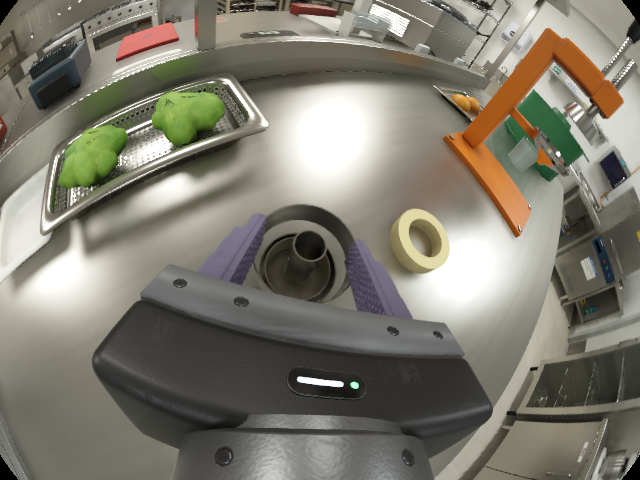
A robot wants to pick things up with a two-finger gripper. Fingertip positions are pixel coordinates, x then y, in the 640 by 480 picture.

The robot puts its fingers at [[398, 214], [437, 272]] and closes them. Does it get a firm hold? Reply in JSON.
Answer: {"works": true}

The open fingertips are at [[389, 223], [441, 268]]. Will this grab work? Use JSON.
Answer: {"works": true}

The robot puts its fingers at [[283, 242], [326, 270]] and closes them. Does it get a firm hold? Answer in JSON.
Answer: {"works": true}

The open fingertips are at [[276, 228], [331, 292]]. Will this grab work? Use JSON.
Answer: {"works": true}

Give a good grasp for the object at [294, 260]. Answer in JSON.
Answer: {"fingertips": [[277, 246], [328, 272]]}

